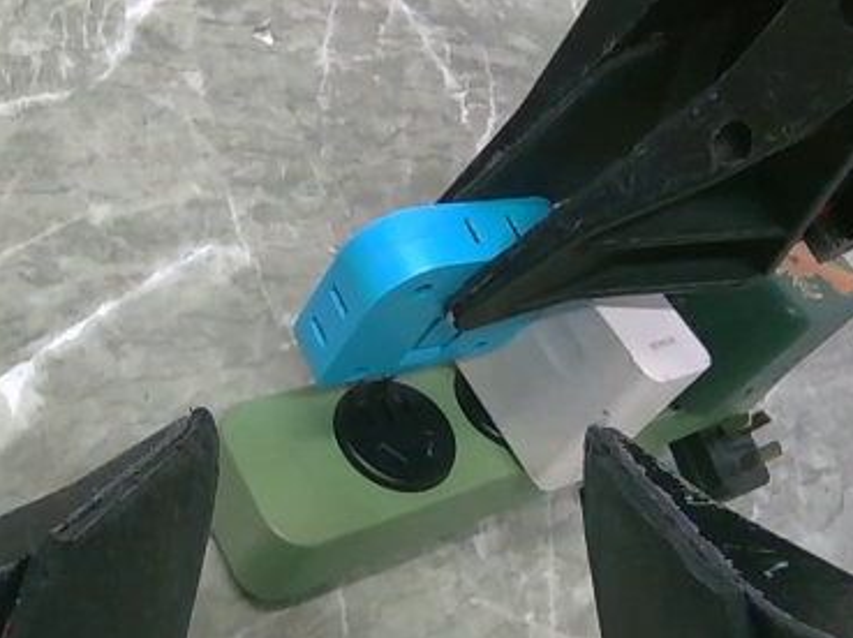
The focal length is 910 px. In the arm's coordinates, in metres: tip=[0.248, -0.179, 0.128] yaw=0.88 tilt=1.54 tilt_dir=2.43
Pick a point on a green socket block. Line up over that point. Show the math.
Green socket block: pixel (301, 525)
Where the gripper would land: (157, 636)
Offset right in the image ≈ 0.020 m
Offset up in the image ≈ 0.022 m
Image right, in the arm's axes = (cos(yaw), sin(yaw)) = (cos(0.88), sin(0.88)) = (0.637, 0.771)
Image up, in the arm's axes = (-sin(yaw), cos(yaw)) = (-0.771, 0.637)
Move = offset right × image right + offset up × image up = 0.020 × (0.637, 0.771) + 0.022 × (-0.771, 0.637) = (-0.004, 0.029) m
New position = tip + move = (0.248, -0.179) + (-0.004, 0.029) = (0.244, -0.150) m
Length of the move = √((-0.004)² + 0.029²) = 0.029 m
Lined up to begin with (within 0.02 m)? 0.029 ≥ 0.02, so no
